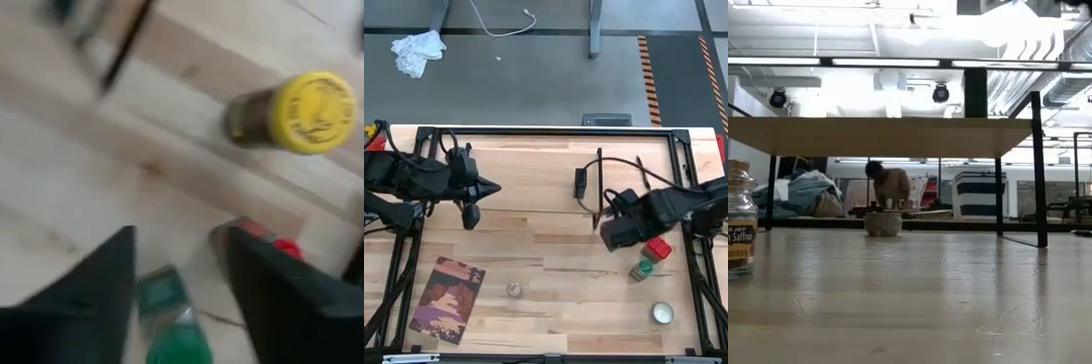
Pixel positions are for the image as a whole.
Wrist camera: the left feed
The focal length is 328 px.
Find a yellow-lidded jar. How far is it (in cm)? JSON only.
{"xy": [308, 111], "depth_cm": 18.9}
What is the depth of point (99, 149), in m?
0.289
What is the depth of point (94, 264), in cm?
7.5
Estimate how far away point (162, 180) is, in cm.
29.8
